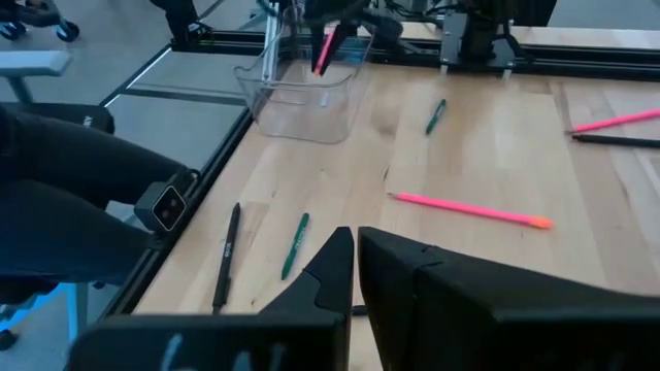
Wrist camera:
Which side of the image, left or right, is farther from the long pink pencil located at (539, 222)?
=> left
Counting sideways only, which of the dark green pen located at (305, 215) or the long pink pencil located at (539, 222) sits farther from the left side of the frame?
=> the long pink pencil
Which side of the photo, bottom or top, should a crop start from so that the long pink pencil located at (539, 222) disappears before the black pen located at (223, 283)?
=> top
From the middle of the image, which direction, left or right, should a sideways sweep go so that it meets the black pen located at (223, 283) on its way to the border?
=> left
